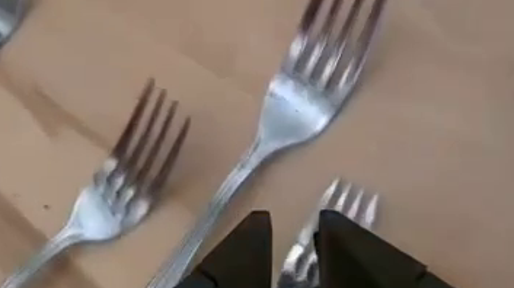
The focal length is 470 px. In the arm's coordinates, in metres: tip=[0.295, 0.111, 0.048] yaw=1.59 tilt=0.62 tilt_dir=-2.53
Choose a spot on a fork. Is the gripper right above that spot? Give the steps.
Fork: at (296, 269)
Where the gripper would land: (342, 219)
Offset right in the picture ≈ -0.015 m
Offset up in the picture ≈ -0.018 m
Picture right, in the arm's axes = (cos(yaw), sin(yaw)) = (cos(1.59), sin(1.59)) = (-0.019, 1.000)
Picture up, in the arm's axes = (-sin(yaw), cos(yaw)) = (-1.000, -0.019)
Move = offset right × picture right + offset up × picture up = -0.015 × (-0.019, 1.000) + (-0.018) × (-1.000, -0.019) = (0.018, -0.015) m
Target = tip + move = (0.295, 0.111) + (0.018, -0.015) = (0.313, 0.096) m
Distance to move = √(0.018² + (-0.015)²) = 0.023 m
Lined up (within 0.02 m)? 0.023 ≥ 0.02, so no
